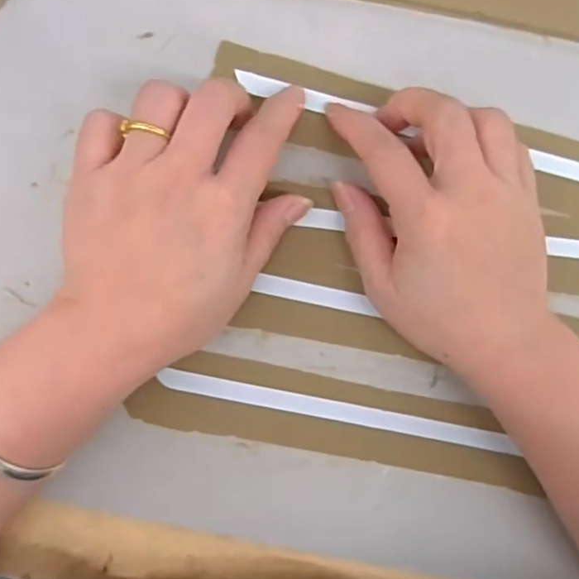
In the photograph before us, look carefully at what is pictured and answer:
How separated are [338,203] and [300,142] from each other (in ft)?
0.121

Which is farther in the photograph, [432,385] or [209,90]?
[432,385]

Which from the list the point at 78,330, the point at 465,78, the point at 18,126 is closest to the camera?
the point at 78,330

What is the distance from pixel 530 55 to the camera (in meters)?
0.328

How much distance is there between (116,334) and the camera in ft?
0.781

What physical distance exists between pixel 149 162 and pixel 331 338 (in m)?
0.131

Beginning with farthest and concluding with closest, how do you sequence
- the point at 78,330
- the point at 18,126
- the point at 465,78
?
the point at 465,78 > the point at 18,126 > the point at 78,330

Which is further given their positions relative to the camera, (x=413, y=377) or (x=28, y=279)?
(x=413, y=377)

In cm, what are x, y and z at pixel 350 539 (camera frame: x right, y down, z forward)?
(3.1, 13.0, 31.9)

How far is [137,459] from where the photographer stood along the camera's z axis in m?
0.296

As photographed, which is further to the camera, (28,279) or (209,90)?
(28,279)

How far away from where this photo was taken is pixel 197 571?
30.3 centimetres

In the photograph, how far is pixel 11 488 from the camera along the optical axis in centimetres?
23.9

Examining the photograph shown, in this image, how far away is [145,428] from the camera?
29.6cm

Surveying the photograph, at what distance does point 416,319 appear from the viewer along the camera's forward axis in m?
0.280

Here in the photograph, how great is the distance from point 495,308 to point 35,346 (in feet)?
0.627

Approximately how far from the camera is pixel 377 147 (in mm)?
281

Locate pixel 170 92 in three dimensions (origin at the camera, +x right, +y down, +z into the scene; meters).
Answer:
(-0.050, -0.081, 0.251)

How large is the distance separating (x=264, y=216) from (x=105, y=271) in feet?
0.259

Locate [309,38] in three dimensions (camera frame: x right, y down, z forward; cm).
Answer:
(0.9, -12.4, 30.5)

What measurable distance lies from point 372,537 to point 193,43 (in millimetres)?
267

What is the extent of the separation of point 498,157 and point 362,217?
66mm

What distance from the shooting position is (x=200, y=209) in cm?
24.7
